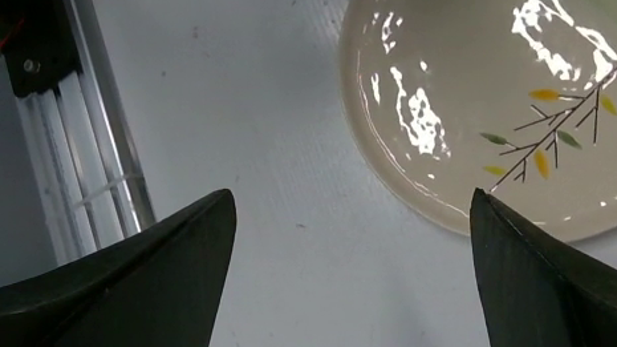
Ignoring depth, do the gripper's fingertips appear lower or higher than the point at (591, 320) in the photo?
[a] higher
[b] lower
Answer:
a
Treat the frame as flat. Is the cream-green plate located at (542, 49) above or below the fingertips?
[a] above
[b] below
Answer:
a
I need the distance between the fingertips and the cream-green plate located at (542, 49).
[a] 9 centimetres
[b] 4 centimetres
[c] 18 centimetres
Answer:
c
